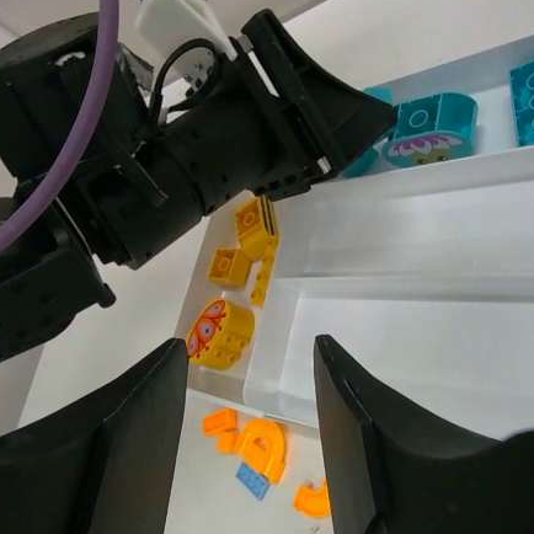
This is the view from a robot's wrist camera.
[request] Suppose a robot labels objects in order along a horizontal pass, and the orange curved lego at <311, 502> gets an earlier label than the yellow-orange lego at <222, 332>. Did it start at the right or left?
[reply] right
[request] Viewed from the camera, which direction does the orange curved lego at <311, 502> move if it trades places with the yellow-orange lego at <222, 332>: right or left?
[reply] left
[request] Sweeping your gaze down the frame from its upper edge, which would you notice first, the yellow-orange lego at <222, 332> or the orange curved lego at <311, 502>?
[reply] the yellow-orange lego
